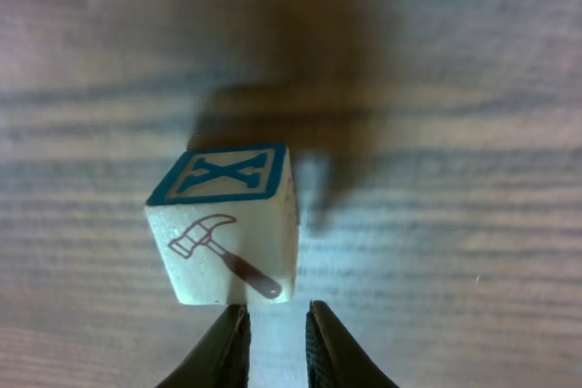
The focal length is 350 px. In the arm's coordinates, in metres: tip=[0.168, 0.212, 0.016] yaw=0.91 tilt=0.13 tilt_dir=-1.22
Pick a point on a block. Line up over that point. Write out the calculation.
Block: pixel (222, 218)
Going straight down, the gripper lands at: (281, 255)
Offset right in the picture ≈ -0.011 m
Offset up in the picture ≈ 0.036 m
Picture right, in the arm's axes = (cos(yaw), sin(yaw)) = (cos(0.91), sin(0.91)) = (0.614, 0.790)
Picture up, in the arm's axes = (-sin(yaw), cos(yaw)) = (-0.790, 0.614)
Move = offset right × picture right + offset up × picture up = -0.011 × (0.614, 0.790) + 0.036 × (-0.790, 0.614) = (-0.035, 0.013) m
Target = tip + move = (0.168, 0.212) + (-0.035, 0.013) = (0.133, 0.225) m
Distance to move = √((-0.035)² + 0.013²) = 0.037 m
Lined up already (within 0.02 m)? 0.037 ≥ 0.02, so no
